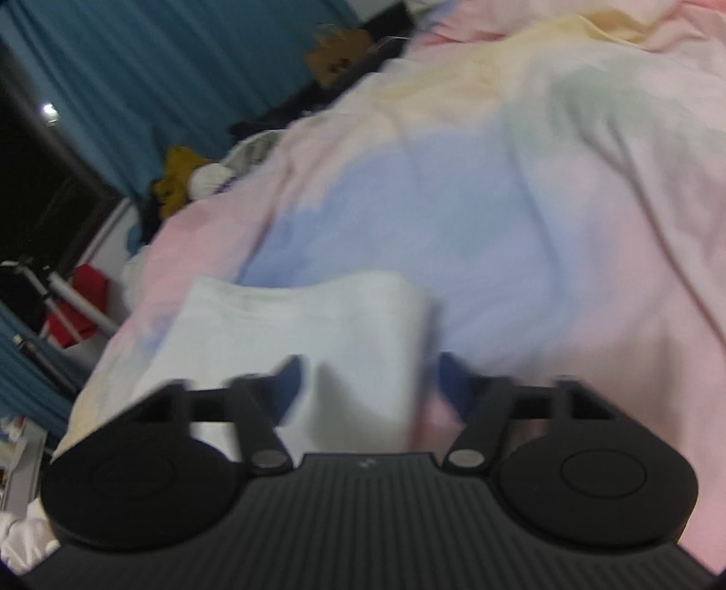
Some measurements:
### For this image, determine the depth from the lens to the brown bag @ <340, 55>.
It's 1.198 metres away.

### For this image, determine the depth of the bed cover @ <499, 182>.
It's 0.220 metres away.

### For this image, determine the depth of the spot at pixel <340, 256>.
It's 0.264 metres away.

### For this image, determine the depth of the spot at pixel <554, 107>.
It's 0.212 metres away.

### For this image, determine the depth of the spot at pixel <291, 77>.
It's 1.387 metres away.

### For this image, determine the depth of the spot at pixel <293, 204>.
It's 0.344 metres away.

